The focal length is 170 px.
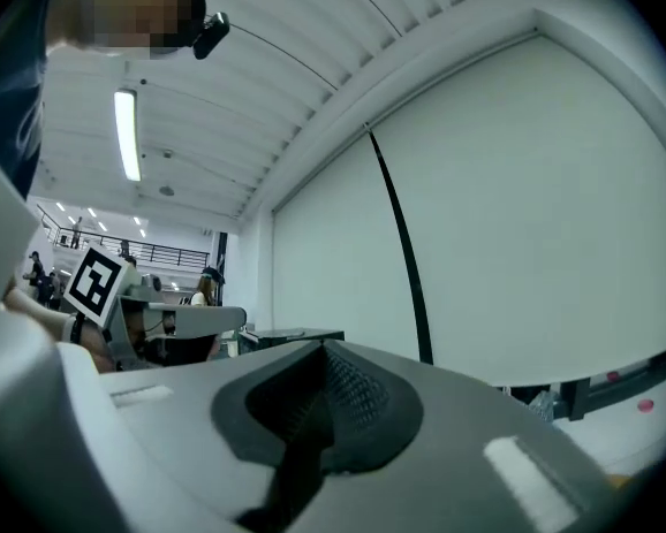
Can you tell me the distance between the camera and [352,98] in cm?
108.1

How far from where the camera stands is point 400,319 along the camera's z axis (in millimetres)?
969

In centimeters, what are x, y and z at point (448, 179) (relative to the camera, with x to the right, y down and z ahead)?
(66.8, -48.7, 83.0)

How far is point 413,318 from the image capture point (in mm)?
916

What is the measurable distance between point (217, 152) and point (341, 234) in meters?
1.746

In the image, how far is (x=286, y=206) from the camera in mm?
2159

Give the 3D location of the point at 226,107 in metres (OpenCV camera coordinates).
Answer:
(-0.958, -1.445, 1.057)

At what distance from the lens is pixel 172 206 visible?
2.155 m

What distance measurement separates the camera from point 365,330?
44.35 inches

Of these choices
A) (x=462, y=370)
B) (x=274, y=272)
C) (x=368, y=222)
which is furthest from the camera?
(x=274, y=272)

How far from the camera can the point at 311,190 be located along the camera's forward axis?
177.2 centimetres

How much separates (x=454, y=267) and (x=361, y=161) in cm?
107.7

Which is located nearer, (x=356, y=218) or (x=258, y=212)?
(x=356, y=218)

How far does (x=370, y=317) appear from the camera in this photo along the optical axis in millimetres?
1115

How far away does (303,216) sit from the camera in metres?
1.822

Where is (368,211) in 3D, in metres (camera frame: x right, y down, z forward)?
(0.258, -0.399, 1.218)

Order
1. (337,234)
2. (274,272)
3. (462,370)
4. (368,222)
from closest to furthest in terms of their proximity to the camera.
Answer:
1. (462,370)
2. (368,222)
3. (337,234)
4. (274,272)

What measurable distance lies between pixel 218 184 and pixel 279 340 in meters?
2.495

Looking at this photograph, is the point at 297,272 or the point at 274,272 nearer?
the point at 297,272

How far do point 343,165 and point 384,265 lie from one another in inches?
39.87

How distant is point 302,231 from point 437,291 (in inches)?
54.57

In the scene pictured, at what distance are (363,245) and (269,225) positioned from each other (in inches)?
64.67
